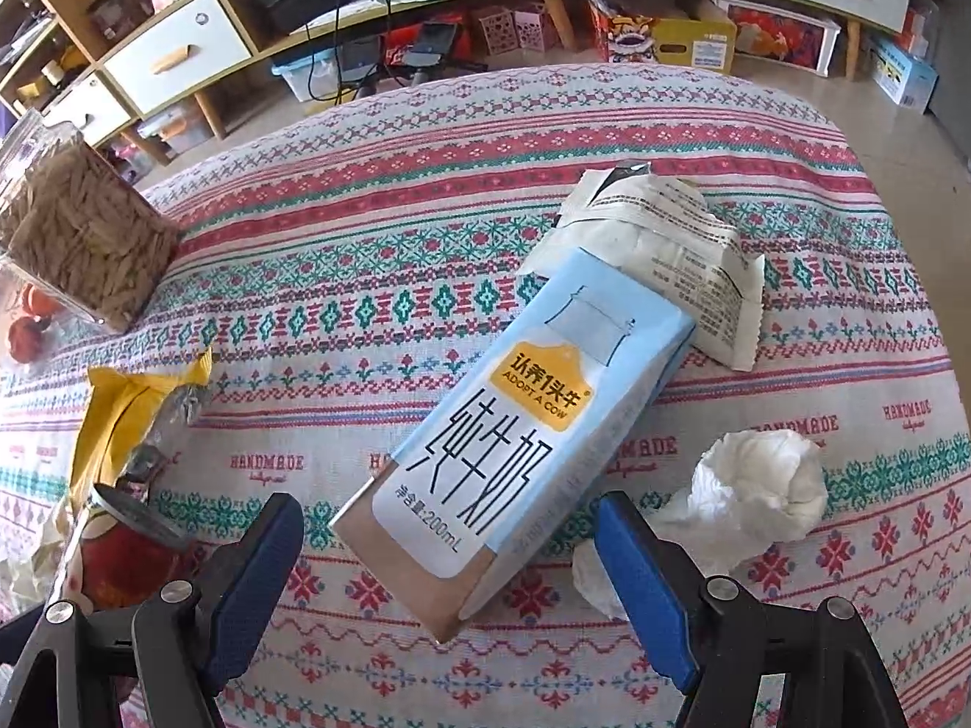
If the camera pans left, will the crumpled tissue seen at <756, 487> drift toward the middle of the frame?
No
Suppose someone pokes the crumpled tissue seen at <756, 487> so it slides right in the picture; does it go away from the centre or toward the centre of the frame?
Away from the centre
